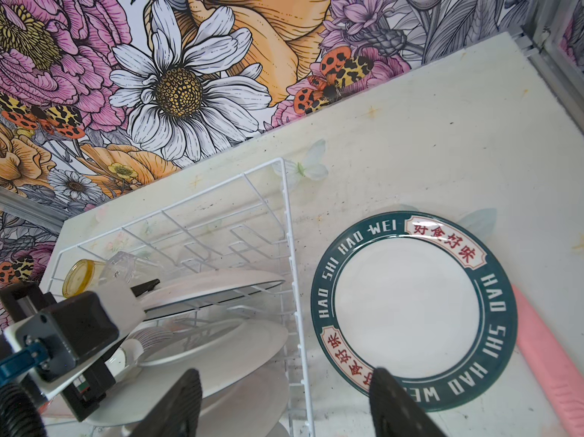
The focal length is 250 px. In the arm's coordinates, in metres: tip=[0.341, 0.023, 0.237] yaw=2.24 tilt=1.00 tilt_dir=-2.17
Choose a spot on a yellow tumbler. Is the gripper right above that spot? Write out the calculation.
Yellow tumbler: at (79, 278)
Going straight down, the gripper lands at: (370, 376)
Gap right in the picture ~ -0.401 m
Gap up in the picture ~ 0.131 m
Picture right, in the arm's axes = (cos(yaw), sin(yaw)) = (cos(2.24), sin(2.24)) = (-0.620, 0.784)
Picture up, in the arm's axes = (-sin(yaw), cos(yaw)) = (-0.784, -0.620)
Move = gap right * picture right + gap up * picture up = -0.401 * (-0.620, 0.784) + 0.131 * (-0.784, -0.620) = (0.146, -0.396) m
New position = tip + move = (0.341, 0.023) + (0.146, -0.396) = (0.487, -0.373) m
Distance to move = sqrt(0.146**2 + (-0.396)**2) = 0.422 m
Lined up (within 0.02 m)? 0.422 >= 0.02, so no
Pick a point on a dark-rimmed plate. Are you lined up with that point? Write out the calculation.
Dark-rimmed plate: at (407, 304)
Going straight down, the gripper lands at: (370, 376)
Gap right in the picture ~ 0.051 m
Gap up in the picture ~ 0.067 m
Picture right, in the arm's axes = (cos(yaw), sin(yaw)) = (cos(2.24), sin(2.24)) = (-0.620, 0.784)
Picture up, in the arm's axes = (-sin(yaw), cos(yaw)) = (-0.784, -0.620)
Move = gap right * picture right + gap up * picture up = 0.051 * (-0.620, 0.784) + 0.067 * (-0.784, -0.620) = (-0.084, -0.002) m
New position = tip + move = (0.341, 0.023) + (-0.084, -0.002) = (0.257, 0.021) m
Distance to move = sqrt((-0.084)**2 + (-0.002)**2) = 0.084 m
Lined up (within 0.02 m)? 0.084 >= 0.02, so no
